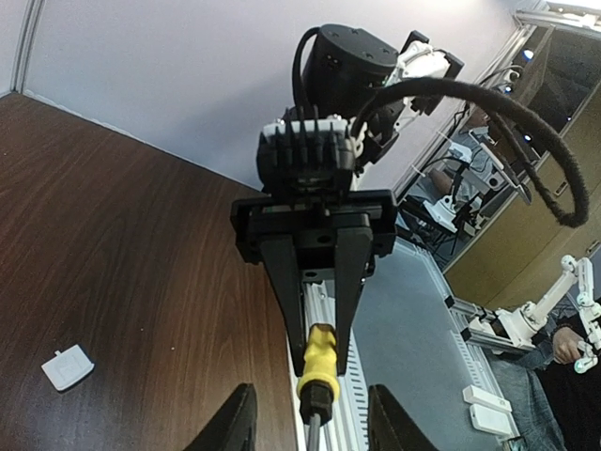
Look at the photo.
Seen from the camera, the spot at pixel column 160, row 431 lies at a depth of 25 centimetres.
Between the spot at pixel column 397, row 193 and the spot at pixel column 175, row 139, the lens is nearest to the spot at pixel column 175, row 139.
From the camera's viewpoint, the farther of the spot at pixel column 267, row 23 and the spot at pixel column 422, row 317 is the spot at pixel column 422, row 317.
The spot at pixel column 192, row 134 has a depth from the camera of 65 centimetres.
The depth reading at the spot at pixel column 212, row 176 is 65 centimetres.
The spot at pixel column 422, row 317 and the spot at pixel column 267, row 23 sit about 72 centimetres from each other.
